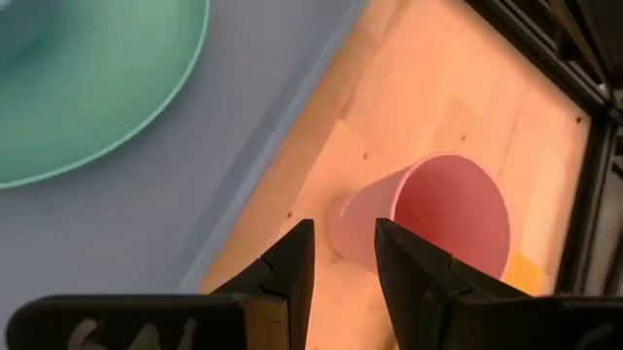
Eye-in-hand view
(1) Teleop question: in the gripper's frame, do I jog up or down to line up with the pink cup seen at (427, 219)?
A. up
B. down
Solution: B.
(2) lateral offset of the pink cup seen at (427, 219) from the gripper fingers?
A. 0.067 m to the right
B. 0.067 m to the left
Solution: A.
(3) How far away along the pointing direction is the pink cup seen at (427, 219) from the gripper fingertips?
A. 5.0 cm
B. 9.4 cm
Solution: B.
